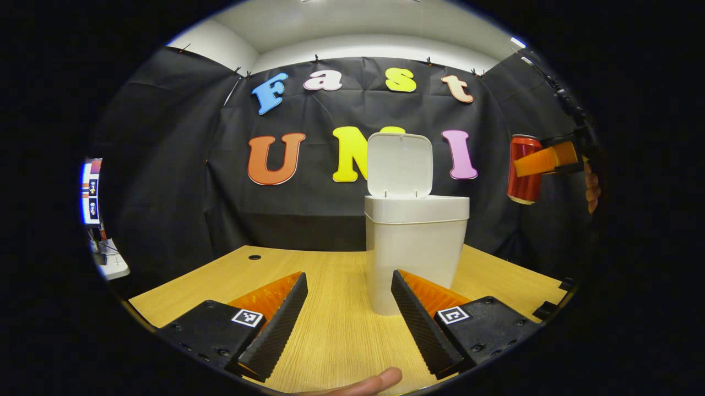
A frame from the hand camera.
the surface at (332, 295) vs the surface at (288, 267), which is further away surface at (288, 267)
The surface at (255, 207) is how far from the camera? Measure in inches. 27.9
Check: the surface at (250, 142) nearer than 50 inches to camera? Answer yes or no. yes
